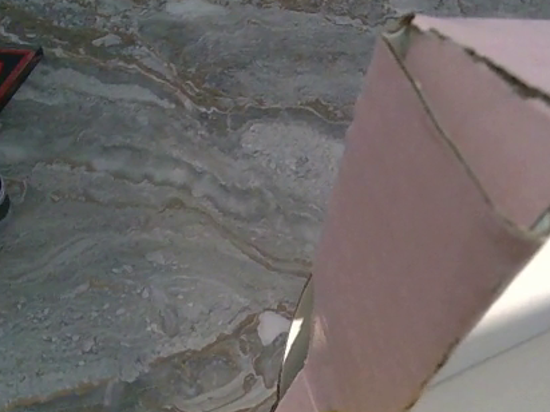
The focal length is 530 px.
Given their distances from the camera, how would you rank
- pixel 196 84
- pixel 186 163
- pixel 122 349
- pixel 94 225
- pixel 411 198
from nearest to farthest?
pixel 411 198 → pixel 122 349 → pixel 94 225 → pixel 186 163 → pixel 196 84

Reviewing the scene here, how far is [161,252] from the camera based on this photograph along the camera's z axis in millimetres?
303

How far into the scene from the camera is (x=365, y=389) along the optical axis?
0.234 feet

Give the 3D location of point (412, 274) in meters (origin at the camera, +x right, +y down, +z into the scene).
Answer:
(0.016, 0.008, 0.060)

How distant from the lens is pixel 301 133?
0.354m

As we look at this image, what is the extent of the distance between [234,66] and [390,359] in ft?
1.052

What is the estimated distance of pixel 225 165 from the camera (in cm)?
33.3

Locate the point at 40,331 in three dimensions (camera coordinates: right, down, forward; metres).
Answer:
(-0.117, 0.063, 0.275)

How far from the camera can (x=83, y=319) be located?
0.923 ft

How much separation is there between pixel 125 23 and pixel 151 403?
0.234 meters

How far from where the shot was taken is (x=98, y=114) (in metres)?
0.328

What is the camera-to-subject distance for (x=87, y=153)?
317mm

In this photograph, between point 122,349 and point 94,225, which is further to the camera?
point 94,225

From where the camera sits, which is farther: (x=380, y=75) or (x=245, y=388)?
(x=245, y=388)

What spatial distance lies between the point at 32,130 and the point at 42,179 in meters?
0.031

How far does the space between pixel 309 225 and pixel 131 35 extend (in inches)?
6.47

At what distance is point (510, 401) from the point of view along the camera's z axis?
15.9cm

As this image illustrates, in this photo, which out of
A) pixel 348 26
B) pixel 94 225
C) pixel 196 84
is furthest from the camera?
pixel 348 26

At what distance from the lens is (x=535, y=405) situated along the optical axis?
15.9cm

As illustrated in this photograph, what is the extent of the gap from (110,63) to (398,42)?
0.310 meters

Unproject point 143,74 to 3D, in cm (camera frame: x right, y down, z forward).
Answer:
(-8.0, -8.1, 34.5)

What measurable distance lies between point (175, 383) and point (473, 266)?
0.835 feet
